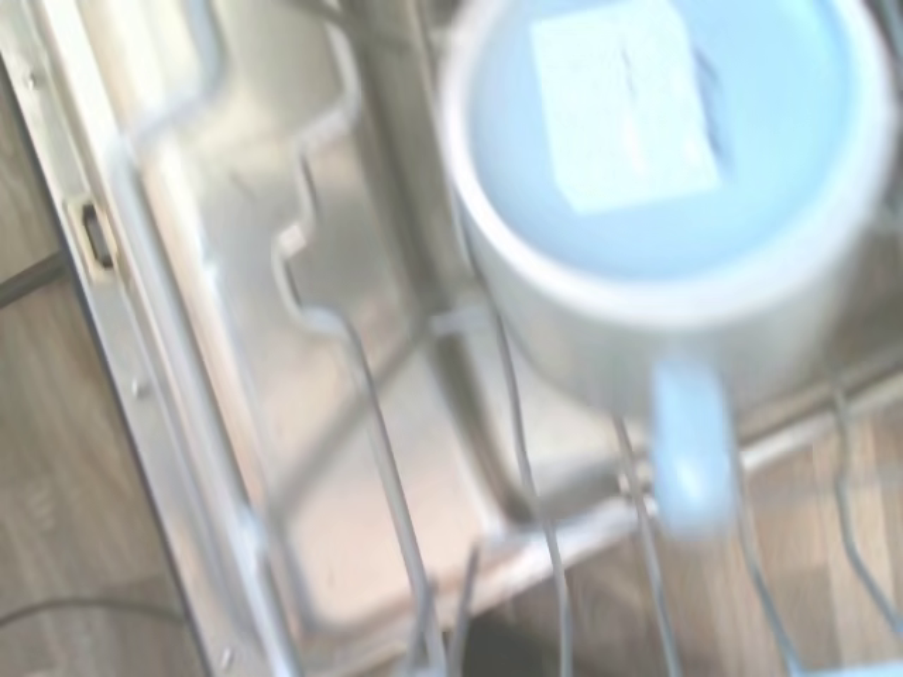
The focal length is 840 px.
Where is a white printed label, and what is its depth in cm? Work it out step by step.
Location: (615, 64)
Endpoints: (546, 119), (697, 87)
Size in the image = sqrt((697 - 546)^2 + (119 - 87)^2) = 154 px
Real size ≈ 2.9 cm
Depth = focal length * real size / size in the image = 840 * 2.9 / 154 = 15.8 cm
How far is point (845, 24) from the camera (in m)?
0.148
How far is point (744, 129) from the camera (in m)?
0.156
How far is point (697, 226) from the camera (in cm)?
15.4
